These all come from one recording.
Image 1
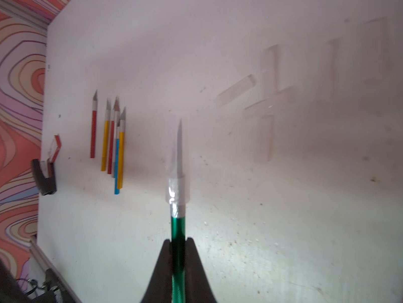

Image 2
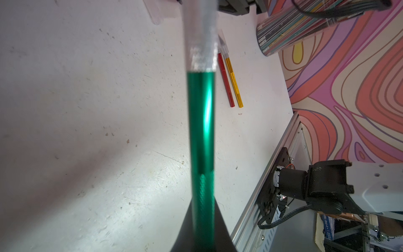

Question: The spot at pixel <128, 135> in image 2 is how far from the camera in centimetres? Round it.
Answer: 15

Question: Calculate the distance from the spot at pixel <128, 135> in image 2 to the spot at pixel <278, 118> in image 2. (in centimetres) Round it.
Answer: 40

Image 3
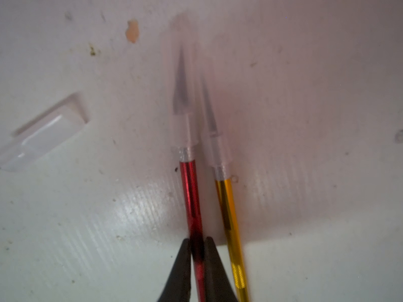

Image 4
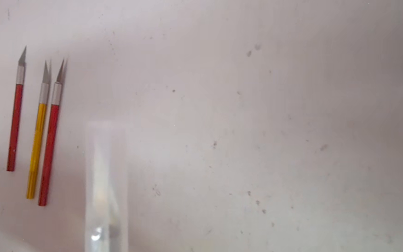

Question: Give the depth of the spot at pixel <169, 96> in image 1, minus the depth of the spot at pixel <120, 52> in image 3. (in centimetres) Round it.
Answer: 17

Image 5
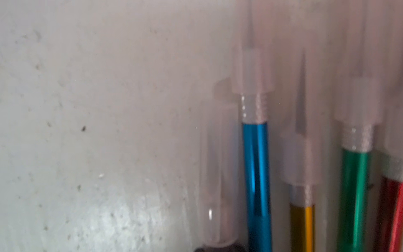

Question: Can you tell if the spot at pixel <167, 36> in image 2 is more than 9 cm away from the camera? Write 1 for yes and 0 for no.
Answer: 1

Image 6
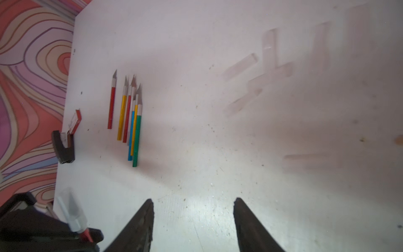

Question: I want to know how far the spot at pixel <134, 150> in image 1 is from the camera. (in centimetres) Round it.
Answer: 28

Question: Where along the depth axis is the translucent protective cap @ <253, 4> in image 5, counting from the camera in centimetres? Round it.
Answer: 8

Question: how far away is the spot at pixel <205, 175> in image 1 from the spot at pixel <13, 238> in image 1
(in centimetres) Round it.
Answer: 75

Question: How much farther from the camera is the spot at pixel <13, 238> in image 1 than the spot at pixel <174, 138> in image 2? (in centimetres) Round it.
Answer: 32

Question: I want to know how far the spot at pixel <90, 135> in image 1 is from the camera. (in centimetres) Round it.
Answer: 35

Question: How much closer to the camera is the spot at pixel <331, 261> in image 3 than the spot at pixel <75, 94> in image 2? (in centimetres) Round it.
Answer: 2

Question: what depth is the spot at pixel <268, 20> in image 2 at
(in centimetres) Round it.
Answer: 35

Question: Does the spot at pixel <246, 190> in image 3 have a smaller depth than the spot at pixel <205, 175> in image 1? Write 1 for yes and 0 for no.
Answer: 1

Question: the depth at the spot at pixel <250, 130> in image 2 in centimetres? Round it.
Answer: 31

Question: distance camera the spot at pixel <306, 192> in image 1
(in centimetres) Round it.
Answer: 16

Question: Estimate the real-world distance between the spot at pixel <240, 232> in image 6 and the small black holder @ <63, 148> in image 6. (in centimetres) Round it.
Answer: 55

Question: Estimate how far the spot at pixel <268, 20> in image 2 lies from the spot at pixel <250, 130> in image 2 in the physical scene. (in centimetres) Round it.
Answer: 26

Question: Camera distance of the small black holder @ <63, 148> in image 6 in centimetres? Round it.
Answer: 43

